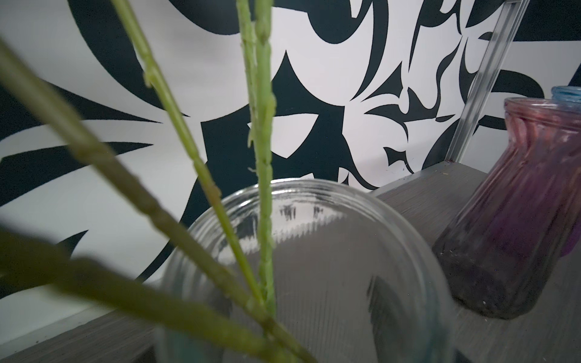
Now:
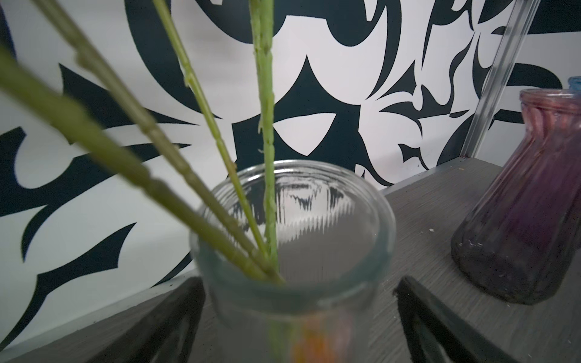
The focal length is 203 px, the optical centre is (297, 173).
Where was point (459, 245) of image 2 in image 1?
[440, 255]
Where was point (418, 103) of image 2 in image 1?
[404, 106]
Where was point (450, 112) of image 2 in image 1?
[436, 117]
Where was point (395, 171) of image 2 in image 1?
[380, 174]
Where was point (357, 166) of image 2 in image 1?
[340, 169]
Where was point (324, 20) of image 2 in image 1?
[305, 14]
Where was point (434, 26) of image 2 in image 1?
[422, 28]
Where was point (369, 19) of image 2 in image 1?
[354, 16]
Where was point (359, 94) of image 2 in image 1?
[343, 95]
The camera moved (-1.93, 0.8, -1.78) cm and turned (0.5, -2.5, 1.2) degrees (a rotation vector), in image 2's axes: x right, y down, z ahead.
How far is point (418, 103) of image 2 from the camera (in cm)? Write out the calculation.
Match in image 1: (404, 106)
Lens distortion: small
With the camera's turn undone = (404, 106) rotated by (-0.5, 2.5, -1.2) degrees = (414, 104)
Disparity in x = 414 - 418 = -4 px, too small to triangulate
Depth by eye ≈ 45.4 cm
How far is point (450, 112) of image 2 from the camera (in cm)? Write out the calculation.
Match in image 1: (436, 117)
Lens distortion: small
With the camera's turn undone = (436, 117) rotated by (-0.5, 2.5, -1.2) degrees = (448, 114)
Disparity in x = 448 - 450 = -2 px, too small to triangulate
Depth by eye ≈ 53.7 cm
